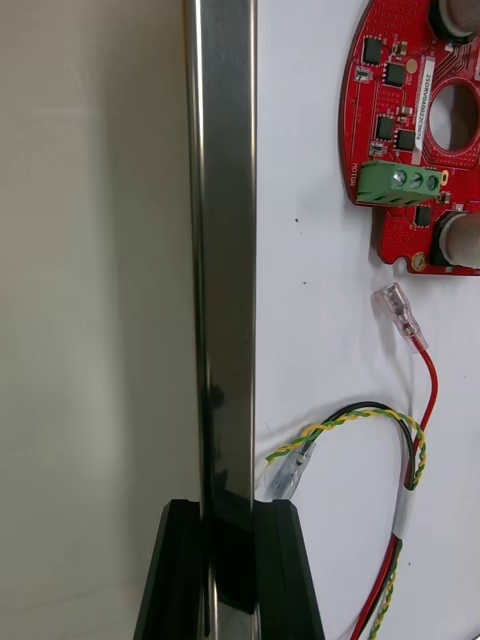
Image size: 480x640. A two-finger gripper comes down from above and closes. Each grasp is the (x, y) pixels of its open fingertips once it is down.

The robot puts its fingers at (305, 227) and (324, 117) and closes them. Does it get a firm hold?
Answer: No

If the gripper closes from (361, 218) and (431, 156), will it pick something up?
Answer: No

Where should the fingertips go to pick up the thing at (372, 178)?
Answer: [[386, 236], [407, 134]]

